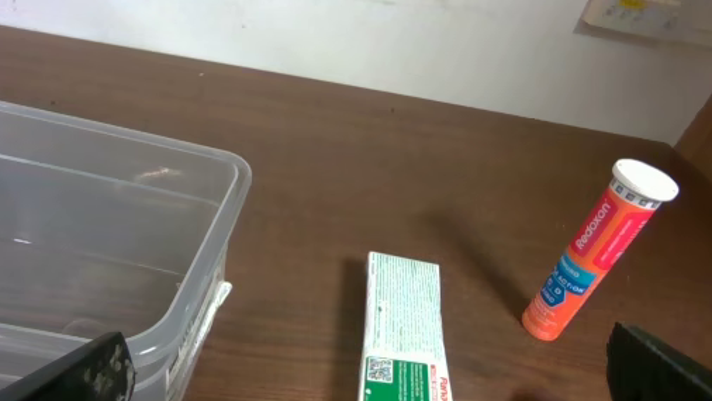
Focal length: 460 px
nearer item, pixel (194, 203) vs pixel (707, 72) ... pixel (194, 203)
distance from pixel (707, 72) to pixel (664, 308) (meters) ... 0.432
pixel (346, 24) depth estimate (meters) ... 0.560
pixel (194, 203) → pixel (346, 24) length (meters) ... 0.380
pixel (515, 335) ↔ pixel (338, 44) distance (meters) ... 0.408
camera depth of pixel (338, 44) (meters) ... 0.574
camera depth of pixel (515, 335) (meters) ... 0.325
pixel (116, 189) camera depth (meters) ... 0.259
